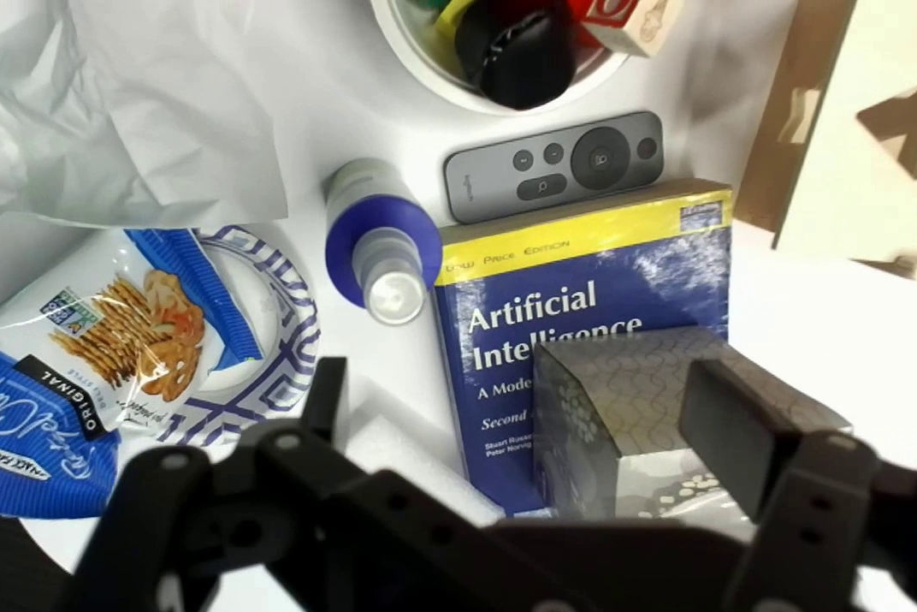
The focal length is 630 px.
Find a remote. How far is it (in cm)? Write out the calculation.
Location: (564, 165)
Opposite edges: (446, 191), (661, 144)
Span in pixels = sqrt((661 - 446)^2 + (191 - 144)^2) = 220 px
Real span ≈ 13.9 cm
Distance from the camera = focal length * real span / span in pixels = 630 * 13.9 / 220 = 39.8 cm
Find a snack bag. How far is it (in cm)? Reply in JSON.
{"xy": [67, 375], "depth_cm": 33.3}
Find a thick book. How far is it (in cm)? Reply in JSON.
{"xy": [606, 266], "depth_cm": 38.0}
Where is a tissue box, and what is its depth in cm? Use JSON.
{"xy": [621, 469], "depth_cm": 27.9}
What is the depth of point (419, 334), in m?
0.428
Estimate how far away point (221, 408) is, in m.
0.415
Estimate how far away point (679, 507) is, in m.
0.288
